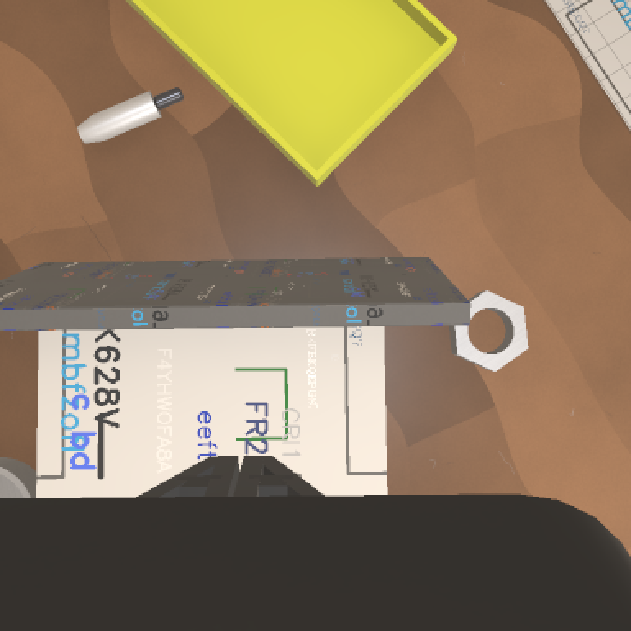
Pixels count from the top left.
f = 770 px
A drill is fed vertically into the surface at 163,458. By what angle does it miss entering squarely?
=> 0 deg.
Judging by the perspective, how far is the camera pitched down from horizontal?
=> 89 deg.
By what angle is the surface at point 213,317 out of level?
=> 14 deg.
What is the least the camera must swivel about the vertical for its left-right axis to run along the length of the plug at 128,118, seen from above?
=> 23 deg.
